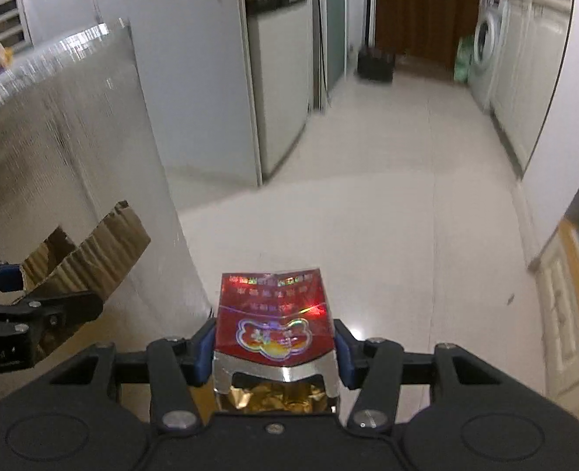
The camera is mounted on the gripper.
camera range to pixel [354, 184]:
1265 mm
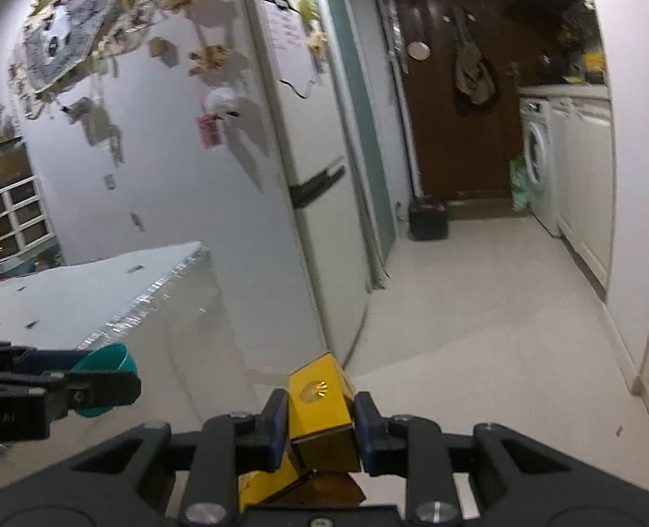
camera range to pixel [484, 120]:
2677 mm
